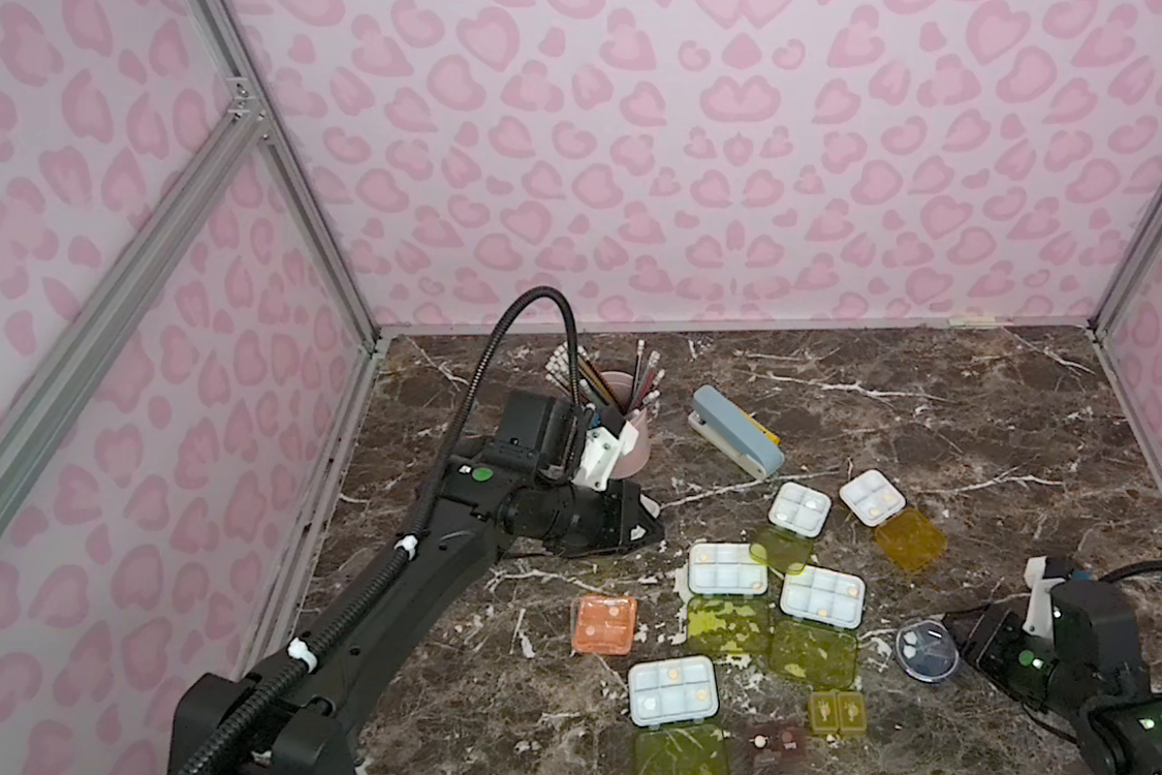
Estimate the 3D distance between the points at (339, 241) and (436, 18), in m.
0.390
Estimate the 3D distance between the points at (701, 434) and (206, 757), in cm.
76.1
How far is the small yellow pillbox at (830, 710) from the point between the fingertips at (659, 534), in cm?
27.0
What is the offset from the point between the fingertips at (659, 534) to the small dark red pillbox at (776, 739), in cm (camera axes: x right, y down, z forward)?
12.6, 23.0, 3.3
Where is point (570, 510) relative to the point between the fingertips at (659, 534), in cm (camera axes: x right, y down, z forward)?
-7.5, -4.3, -11.5
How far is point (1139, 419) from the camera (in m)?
1.173
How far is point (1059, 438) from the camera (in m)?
1.098
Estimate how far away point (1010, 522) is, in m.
1.012
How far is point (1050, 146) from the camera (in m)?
1.037
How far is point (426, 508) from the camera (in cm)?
56.7
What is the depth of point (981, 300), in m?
1.236
